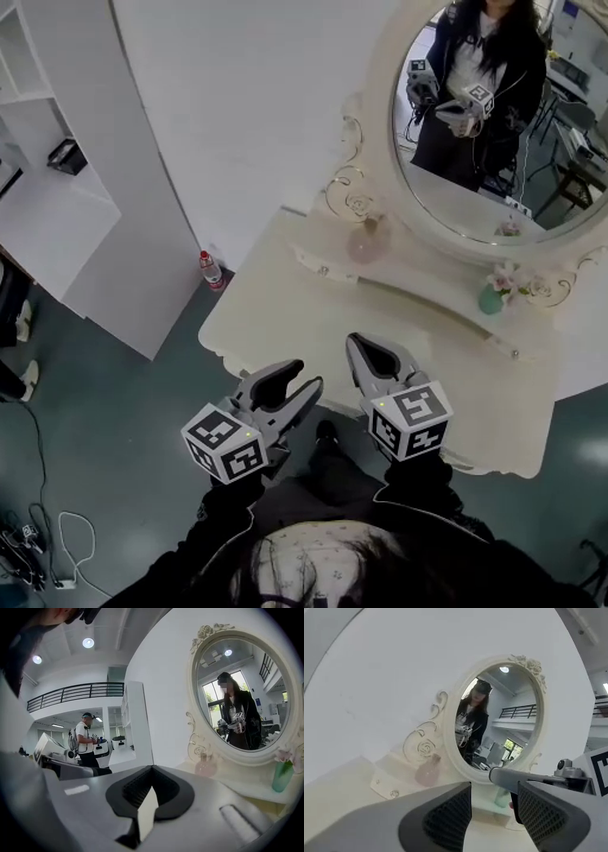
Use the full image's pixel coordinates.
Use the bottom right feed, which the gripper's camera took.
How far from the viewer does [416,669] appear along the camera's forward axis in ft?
1.611

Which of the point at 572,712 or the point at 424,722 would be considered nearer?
the point at 424,722

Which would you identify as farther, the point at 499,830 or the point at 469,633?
the point at 469,633

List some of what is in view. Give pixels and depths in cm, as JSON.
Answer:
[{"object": "pale pink container", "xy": [429, 772], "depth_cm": 49.5}]

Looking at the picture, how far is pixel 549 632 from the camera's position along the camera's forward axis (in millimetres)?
560

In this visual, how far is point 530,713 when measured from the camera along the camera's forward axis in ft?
1.937

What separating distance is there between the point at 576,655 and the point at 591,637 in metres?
4.385

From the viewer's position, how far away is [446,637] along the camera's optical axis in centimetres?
49.5

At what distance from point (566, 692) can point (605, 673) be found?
192.35 inches

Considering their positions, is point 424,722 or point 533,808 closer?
point 533,808

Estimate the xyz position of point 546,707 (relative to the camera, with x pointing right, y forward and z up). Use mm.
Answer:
(494, 548, 126)

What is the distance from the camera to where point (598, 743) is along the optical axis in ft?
5.492

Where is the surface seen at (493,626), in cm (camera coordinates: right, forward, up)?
(15.8, 50.3, 54.8)

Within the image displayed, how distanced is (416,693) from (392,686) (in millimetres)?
109

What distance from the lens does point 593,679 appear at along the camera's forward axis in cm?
249.4

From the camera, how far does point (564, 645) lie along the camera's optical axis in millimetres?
593

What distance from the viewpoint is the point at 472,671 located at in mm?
491

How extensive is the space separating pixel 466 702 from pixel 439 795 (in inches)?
18.36
